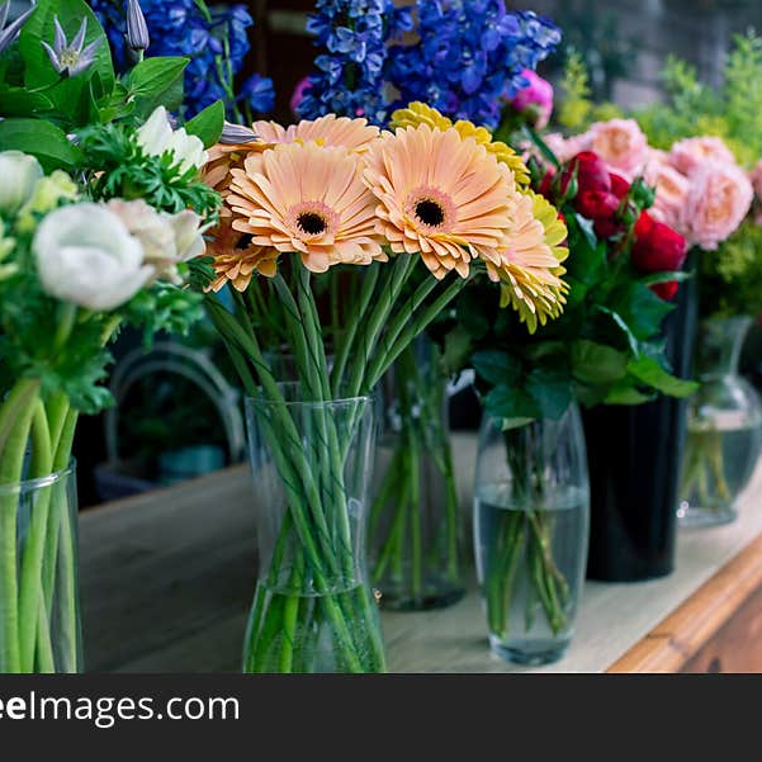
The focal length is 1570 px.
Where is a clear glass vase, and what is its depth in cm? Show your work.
Pixel: (312, 536)
Endpoints: (294, 384), (315, 671)
Size in the image = √((315 − 294)² + (671 − 384)²) = 288 px
Real size ≈ 20.5 cm
Depth = focal length × real size ÷ size in the image = 1570 × 20.5 ÷ 288 = 111.8 cm
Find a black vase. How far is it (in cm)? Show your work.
Pixel: (639, 469)
Endpoints: (616, 581), (685, 282)
Size in the image = √((685 − 616)² + (581 − 282)²) = 307 px
Real size ≈ 29.6 cm
Depth = focal length × real size ÷ size in the image = 1570 × 29.6 ÷ 307 = 151.4 cm
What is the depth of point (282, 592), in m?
1.134
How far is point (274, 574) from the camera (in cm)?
113.9
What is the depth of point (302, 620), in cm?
112.7
